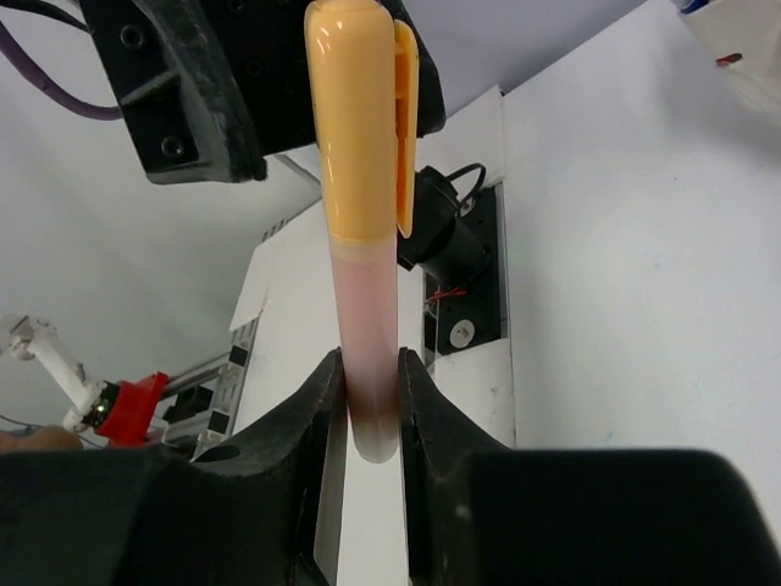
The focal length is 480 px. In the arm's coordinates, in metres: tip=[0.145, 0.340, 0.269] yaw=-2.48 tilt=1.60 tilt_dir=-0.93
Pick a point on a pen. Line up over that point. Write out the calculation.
Pen: at (361, 54)
Spot straight below the gripper: (659, 535)
Gap right in the image ≈ 0.061 m (as if seen from straight overhead; perspective puts the point's pixel left of the landing spot)
Gap up in the image ≈ -0.003 m
Image right, in the arm's axes = (cos(yaw), sin(yaw)) = (cos(-2.48), sin(-2.48)) = (-0.789, -0.614)
Image up, in the arm's axes = (-sin(yaw), cos(yaw)) = (0.614, -0.789)
Move = gap right × image right + gap up × image up = 0.061 × (-0.789, -0.614) + (-0.003) × (0.614, -0.789) = (-0.050, -0.035) m
New position = tip + move = (0.145, 0.340) + (-0.050, -0.035) = (0.095, 0.305) m
Length of the move = √((-0.050)² + (-0.035)²) = 0.061 m
Lined up before moving (within 0.02 m)? 0.061 ≥ 0.02, so no
